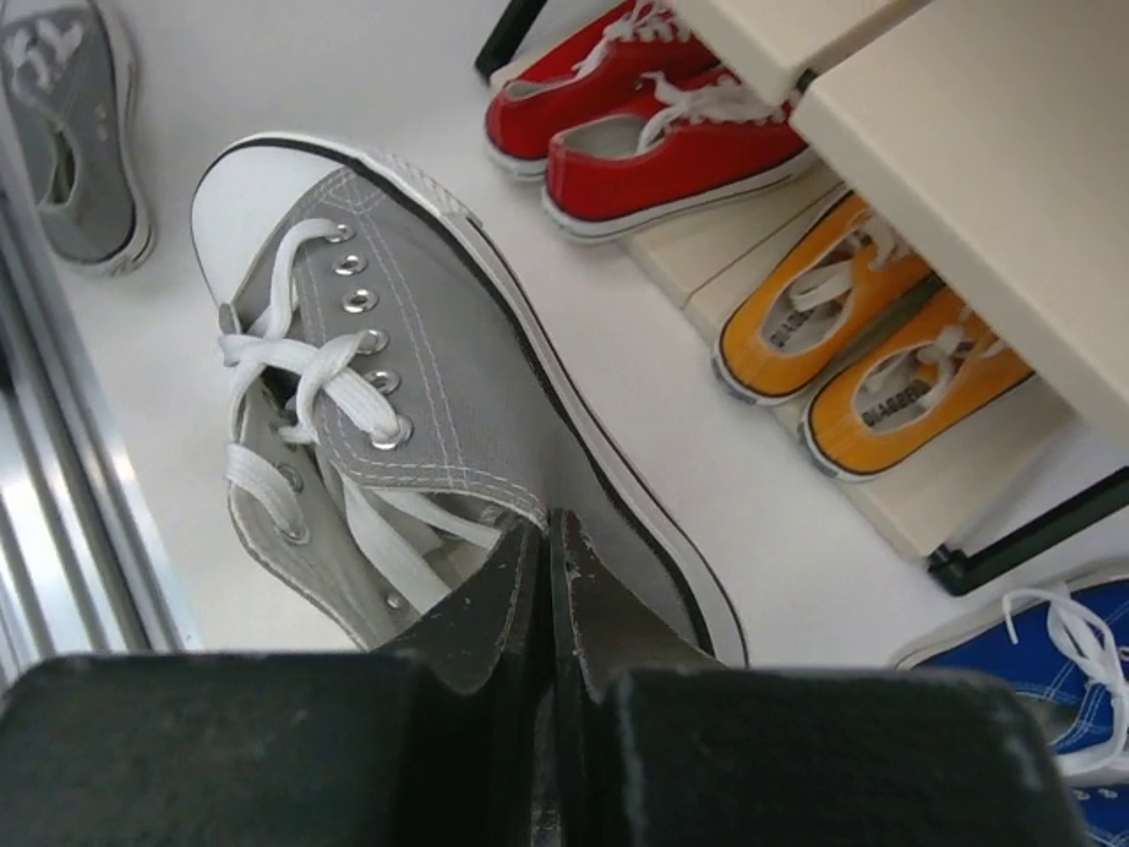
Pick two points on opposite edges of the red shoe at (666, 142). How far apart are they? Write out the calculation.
Actual span ≈ 7.8 cm
Edges: (651, 92), (688, 208)
Apparent span = √((688 - 651)² + (208 - 92)²) = 122 px
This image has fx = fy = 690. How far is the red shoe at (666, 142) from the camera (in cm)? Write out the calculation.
Distance from the camera = focal length · actual span / apparent span = 690 · 7.8 / 122 = 44.1 cm
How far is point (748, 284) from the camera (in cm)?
47.9
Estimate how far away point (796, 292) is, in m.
0.42
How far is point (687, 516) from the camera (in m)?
0.46
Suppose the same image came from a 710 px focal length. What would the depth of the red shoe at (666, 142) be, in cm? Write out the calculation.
Distance from the camera = focal length · actual span / apparent span = 710 · 7.8 / 122 = 45.4 cm
